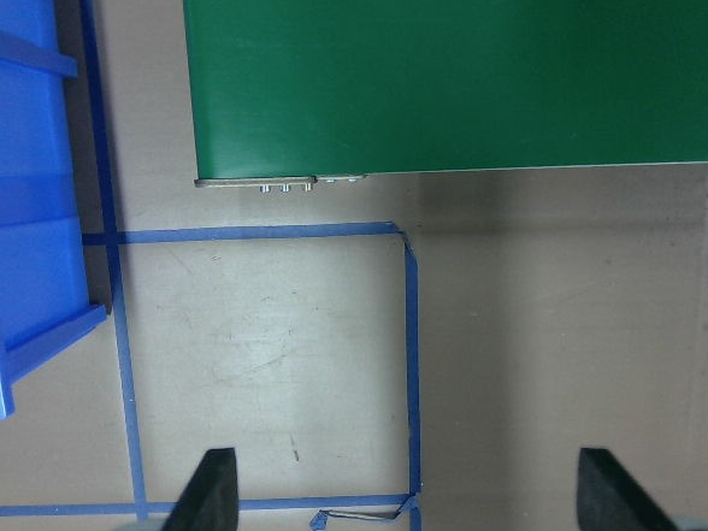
The camera's distance to the spot at pixel 501,347 comes out to 463mm.
From where the picture was taken, the spot at pixel 384,467 is about 484mm away.
Judging by eye, the spot at pixel 446,63 is 358mm from the camera.
The real-world distance between the spot at pixel 446,63 and the spot at pixel 501,347 is approximately 234mm.
Between the spot at pixel 325,320 and the spot at pixel 482,13, the nearer to the camera turns out to be the spot at pixel 482,13.
From the lens, the spot at pixel 291,192 is about 443mm away.
The vector from the spot at pixel 482,13 to the spot at pixel 384,467 has a length of 365mm.
